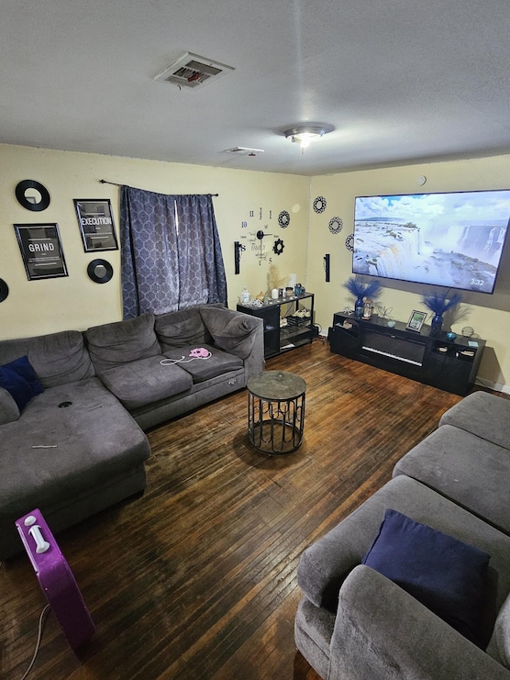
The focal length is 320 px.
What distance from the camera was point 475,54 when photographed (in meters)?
1.16

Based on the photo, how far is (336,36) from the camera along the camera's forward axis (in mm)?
1046

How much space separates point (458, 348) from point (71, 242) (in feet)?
13.5

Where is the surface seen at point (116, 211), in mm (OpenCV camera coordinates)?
(-1423, -1314, 3312)

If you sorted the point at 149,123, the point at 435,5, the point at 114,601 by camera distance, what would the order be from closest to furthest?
the point at 435,5, the point at 114,601, the point at 149,123

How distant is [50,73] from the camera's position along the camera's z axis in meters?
1.30

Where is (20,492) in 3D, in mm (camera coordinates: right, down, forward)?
(-1284, 834, 1762)

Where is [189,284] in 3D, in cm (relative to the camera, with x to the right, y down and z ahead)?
(-80, -67, 396)

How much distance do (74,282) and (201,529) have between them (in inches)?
101

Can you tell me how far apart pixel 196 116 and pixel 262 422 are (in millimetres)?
2327

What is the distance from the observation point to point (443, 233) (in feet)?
11.4

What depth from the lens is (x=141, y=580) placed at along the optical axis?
1.77m

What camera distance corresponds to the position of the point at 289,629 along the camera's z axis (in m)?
1.57

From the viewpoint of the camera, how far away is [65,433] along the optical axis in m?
2.21

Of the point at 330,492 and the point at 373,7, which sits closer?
the point at 373,7

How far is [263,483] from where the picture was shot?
7.88 ft

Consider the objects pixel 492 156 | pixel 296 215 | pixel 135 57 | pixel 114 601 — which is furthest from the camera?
pixel 296 215

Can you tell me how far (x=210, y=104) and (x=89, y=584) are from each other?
2.63m

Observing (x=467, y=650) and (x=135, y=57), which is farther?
(x=135, y=57)

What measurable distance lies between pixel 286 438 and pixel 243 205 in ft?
9.99

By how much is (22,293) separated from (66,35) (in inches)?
98.2

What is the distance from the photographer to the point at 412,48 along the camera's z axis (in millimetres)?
1125
